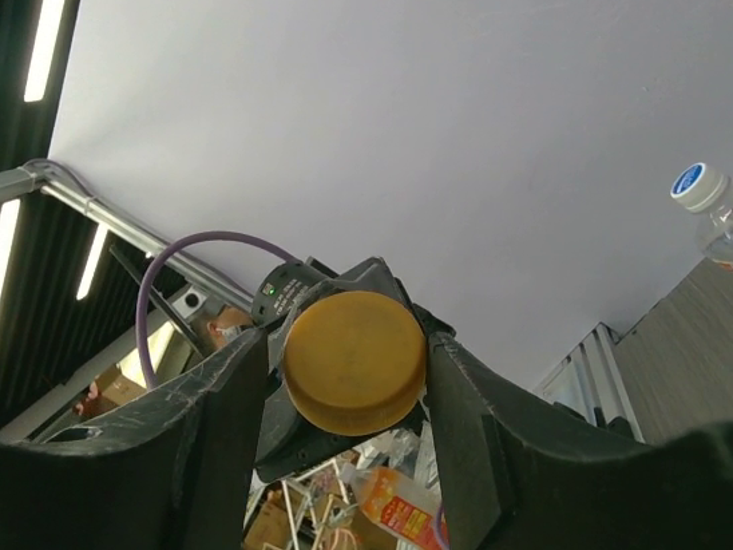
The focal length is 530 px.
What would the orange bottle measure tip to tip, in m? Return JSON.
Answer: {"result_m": 0.158}
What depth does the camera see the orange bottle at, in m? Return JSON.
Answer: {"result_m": 0.799}
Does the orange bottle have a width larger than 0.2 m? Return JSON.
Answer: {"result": false}
